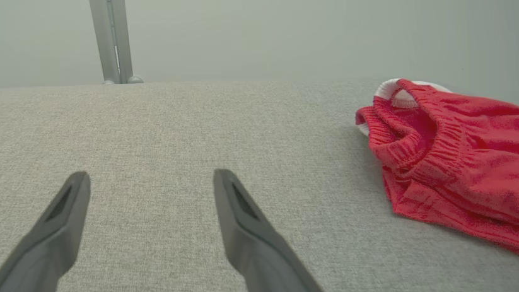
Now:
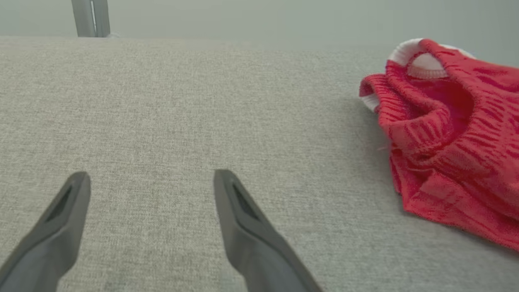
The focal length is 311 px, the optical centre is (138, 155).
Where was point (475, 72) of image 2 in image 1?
[442, 102]
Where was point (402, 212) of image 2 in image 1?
[392, 214]
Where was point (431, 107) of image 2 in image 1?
[406, 132]
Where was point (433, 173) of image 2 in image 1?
[412, 182]
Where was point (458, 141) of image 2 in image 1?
[426, 157]
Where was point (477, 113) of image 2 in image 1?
[439, 136]
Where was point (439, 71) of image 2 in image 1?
[415, 103]
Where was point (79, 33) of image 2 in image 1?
[105, 76]
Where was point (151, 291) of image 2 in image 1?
[204, 277]
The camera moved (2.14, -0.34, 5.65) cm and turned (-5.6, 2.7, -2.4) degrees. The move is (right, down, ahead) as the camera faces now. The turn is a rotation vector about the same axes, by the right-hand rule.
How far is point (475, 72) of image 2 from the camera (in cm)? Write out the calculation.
Same point in image 1: (442, 102)
Lens distortion: too large to triangulate
Estimated depth ≈ 16.4 cm
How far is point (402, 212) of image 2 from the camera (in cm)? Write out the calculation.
Same point in image 1: (392, 214)
Lens distortion: too large to triangulate
Estimated depth ≈ 15.9 cm
